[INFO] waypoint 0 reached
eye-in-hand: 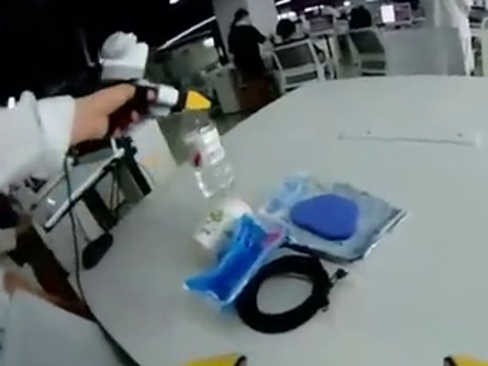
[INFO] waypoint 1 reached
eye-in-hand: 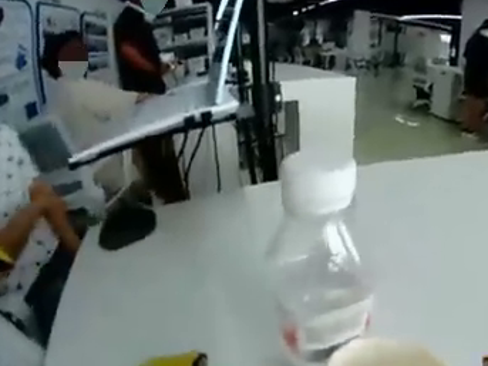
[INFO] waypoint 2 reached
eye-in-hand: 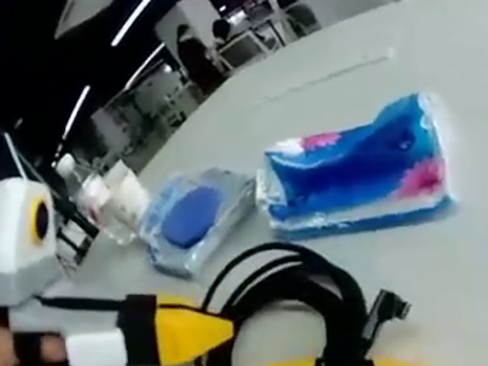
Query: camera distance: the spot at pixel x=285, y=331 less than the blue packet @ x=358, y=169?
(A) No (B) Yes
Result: (B) Yes
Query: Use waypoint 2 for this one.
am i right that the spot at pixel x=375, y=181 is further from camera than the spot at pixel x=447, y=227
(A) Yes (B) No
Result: (A) Yes
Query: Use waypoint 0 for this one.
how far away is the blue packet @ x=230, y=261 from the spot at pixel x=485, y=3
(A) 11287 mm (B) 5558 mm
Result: (B) 5558 mm
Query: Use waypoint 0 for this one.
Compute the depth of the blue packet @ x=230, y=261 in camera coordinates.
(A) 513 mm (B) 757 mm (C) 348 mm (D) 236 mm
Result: (C) 348 mm
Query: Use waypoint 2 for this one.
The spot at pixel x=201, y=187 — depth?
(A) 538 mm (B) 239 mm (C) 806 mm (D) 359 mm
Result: (D) 359 mm
